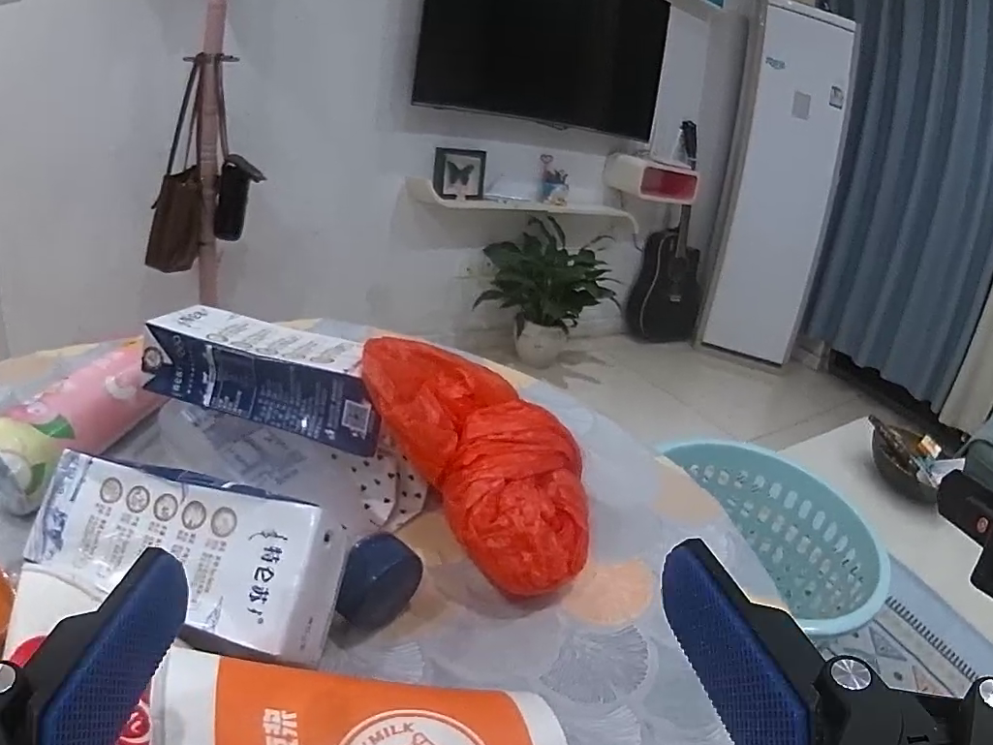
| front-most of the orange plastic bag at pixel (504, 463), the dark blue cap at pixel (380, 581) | dark blue cap |
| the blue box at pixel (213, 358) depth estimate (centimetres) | 27.5 |
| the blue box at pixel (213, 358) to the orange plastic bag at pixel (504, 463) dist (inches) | 5.8 |
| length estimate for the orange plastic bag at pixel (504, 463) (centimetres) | 13.5 |
